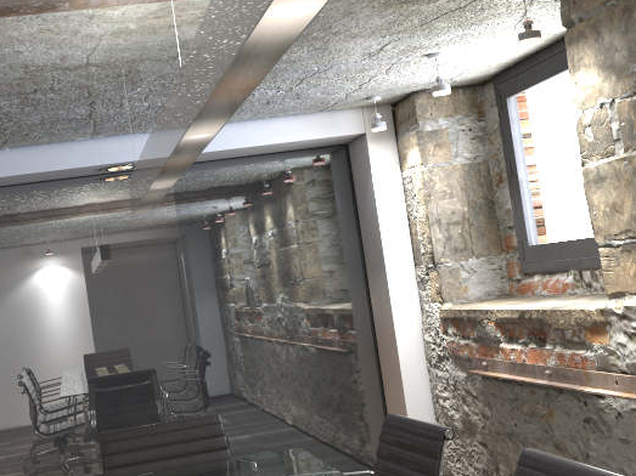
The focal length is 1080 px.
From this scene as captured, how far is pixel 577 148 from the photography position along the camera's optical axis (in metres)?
4.64

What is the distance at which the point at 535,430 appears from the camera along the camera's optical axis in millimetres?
4417

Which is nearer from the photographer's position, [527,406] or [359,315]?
[527,406]

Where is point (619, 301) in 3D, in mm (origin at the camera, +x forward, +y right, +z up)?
(3667, 1001, -213)

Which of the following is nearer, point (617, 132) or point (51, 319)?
point (617, 132)

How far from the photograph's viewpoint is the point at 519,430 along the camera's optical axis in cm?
457

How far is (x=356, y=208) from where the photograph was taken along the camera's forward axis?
6.02 m

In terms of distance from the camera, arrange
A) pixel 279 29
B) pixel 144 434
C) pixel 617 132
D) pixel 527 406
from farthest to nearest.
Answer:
pixel 527 406 > pixel 144 434 > pixel 617 132 > pixel 279 29

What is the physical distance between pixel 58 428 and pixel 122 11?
3.13 m

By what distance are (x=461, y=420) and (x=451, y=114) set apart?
1507 millimetres

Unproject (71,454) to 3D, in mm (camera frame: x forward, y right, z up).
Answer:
(5609, -1302, -1146)

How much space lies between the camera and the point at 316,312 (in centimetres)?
593

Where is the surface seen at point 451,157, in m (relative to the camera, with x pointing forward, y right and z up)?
(5.42, 0.66, 0.40)

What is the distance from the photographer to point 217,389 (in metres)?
5.78

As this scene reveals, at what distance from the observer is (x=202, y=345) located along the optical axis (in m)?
5.78

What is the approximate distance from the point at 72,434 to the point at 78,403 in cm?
16

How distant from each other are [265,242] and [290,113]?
0.78 meters

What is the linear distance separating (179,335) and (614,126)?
116 inches

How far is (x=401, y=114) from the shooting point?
5593 millimetres

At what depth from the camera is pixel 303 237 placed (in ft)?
19.5

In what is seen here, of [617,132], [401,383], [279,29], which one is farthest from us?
[401,383]

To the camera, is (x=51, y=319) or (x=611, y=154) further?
(x=51, y=319)

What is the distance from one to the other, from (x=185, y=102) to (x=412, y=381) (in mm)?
3855
